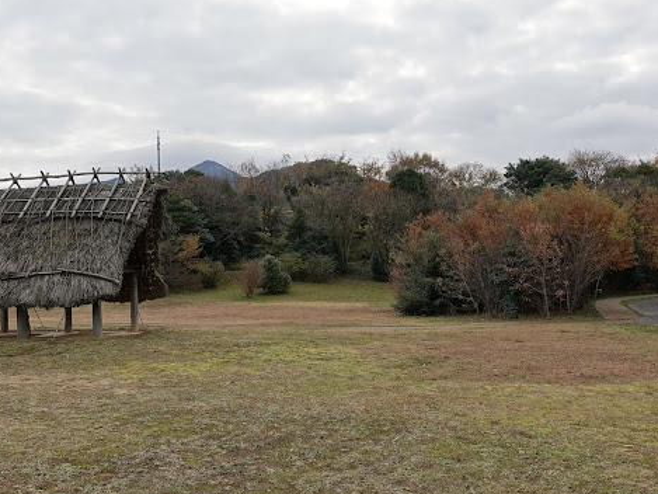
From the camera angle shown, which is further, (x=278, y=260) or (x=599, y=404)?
(x=278, y=260)

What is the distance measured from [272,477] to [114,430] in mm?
2641

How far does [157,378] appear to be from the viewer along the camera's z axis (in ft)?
36.3

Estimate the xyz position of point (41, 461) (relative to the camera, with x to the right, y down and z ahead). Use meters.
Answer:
(-2.94, 2.19, 5.75)

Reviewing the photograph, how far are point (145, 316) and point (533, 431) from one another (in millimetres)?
28146

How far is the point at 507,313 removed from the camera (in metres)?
27.7

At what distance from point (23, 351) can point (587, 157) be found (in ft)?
222

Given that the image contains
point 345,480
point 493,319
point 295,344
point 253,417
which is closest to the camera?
point 345,480

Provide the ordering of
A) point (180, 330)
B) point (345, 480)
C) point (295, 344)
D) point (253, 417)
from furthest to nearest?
point (180, 330), point (295, 344), point (253, 417), point (345, 480)

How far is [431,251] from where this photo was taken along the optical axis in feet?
102

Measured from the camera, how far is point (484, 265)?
28251 mm

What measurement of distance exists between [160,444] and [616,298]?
37.8m

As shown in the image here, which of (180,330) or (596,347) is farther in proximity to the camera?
(180,330)

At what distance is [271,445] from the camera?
6589 mm

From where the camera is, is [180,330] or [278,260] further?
[278,260]

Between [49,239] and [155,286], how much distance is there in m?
4.52

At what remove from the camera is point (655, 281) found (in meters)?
42.3

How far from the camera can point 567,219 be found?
27.7m

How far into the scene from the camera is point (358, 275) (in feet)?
175

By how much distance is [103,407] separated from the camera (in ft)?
27.4

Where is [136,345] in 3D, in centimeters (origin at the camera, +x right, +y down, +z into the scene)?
(-532, 274, 1575)

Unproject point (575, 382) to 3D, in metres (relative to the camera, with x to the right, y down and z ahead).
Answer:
(4.41, 2.43, 10.90)

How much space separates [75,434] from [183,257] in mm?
38685
